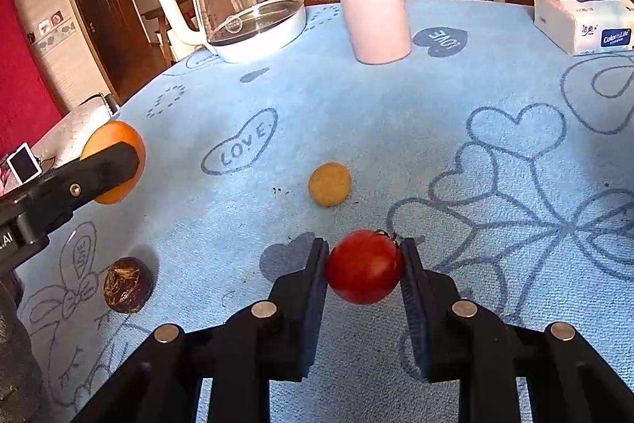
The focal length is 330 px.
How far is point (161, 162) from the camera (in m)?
0.275
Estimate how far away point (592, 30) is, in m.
0.250
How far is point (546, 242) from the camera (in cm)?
15.1
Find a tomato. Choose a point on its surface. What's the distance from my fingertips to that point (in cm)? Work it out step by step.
Where the fingertips would meet: at (364, 256), depth ≈ 12.9 cm
Tomato: at (365, 263), depth ≈ 10.5 cm
Ahead = object depth − fingertip depth = 10.5 − 12.9 = -2.4 cm
Right of the fingertips ≈ 0.0 cm
Down from the fingertips ≈ -0.4 cm
Distance = √(ahead² + right² + down²) = √((-2.4)² + 0.0² + (-0.4)²) = 2.4 cm
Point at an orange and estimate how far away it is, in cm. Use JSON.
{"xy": [113, 132], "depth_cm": 13.1}
